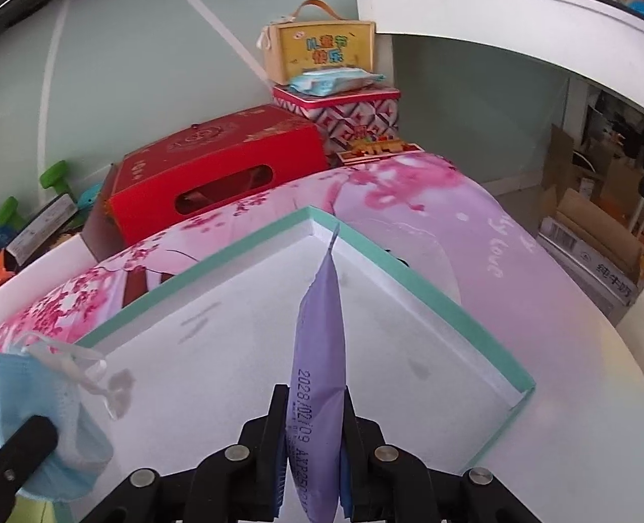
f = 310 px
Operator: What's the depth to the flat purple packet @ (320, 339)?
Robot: 8.4 cm.
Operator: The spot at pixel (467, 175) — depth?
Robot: 102.3 cm.
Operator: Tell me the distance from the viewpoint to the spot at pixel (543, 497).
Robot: 10.4 cm.
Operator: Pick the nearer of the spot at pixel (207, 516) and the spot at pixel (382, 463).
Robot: The spot at pixel (207, 516).
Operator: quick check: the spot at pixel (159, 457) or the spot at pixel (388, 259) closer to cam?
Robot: The spot at pixel (159, 457).
